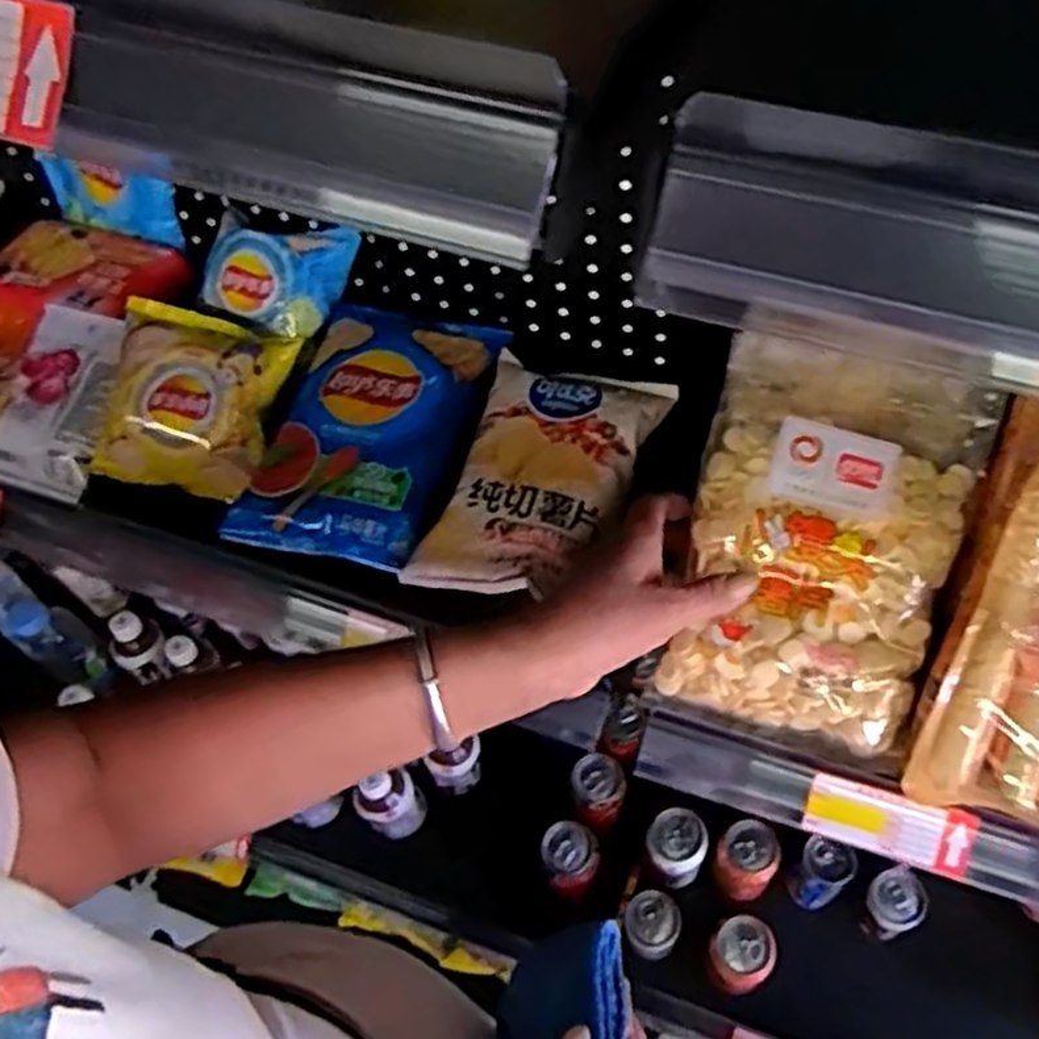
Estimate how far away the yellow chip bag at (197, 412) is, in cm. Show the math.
Endpoints: (201, 313), (158, 486)
Physical span ≈ 12.2 cm
Span in the image = sqrt((201 - 158)^2 + (486 - 313)^2) = 178 px
Focal length ≈ 940 px
Distance = focal length * physical span / span in the image = 940 * 12.2 / 178 = 64.4 cm
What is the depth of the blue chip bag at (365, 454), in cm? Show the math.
Endpoints: (222, 537), (510, 335)
Physical span ≈ 23.9 cm
Span in the image = sqrt((510 - 222)^2 + (537 - 335)^2) = 352 px
Distance = focal length * physical span / span in the image = 940 * 23.9 / 352 = 63.8 cm
